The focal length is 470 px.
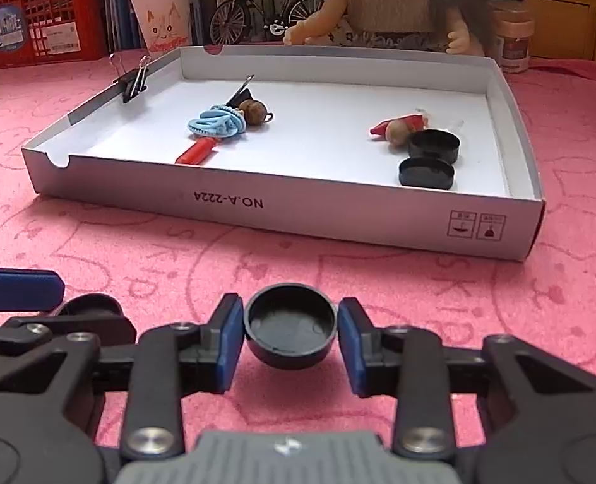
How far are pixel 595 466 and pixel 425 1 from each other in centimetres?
44.0

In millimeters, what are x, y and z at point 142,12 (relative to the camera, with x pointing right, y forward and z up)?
(-182, 478, 263)

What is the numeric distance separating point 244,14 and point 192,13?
0.285 feet

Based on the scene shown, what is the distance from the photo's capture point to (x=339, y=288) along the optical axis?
8.22 inches

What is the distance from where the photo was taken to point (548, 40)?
17.36 inches

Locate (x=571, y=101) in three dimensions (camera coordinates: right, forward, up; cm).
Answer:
(26.0, 37.6, 12.6)

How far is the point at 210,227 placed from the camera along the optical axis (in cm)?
24.6

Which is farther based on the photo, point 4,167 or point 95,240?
point 4,167

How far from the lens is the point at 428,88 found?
0.386m

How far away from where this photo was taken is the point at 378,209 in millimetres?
215

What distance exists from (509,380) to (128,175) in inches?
8.74

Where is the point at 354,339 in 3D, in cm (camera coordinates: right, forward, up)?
(1.4, 11.2, -2.4)

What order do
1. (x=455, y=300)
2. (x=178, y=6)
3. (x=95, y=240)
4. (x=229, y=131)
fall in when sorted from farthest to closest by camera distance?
(x=178, y=6) → (x=229, y=131) → (x=95, y=240) → (x=455, y=300)

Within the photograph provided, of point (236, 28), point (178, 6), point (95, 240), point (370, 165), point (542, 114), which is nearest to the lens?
point (95, 240)

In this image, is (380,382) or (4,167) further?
(4,167)

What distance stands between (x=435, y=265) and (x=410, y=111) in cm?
17.8

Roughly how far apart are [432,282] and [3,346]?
0.568ft

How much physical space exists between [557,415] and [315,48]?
15.44 inches

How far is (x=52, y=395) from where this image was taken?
0.213 ft

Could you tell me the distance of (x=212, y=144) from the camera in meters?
0.305

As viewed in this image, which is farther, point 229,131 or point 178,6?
point 178,6

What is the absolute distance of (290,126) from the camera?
339 mm

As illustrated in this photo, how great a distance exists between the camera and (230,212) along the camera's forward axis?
0.785 ft
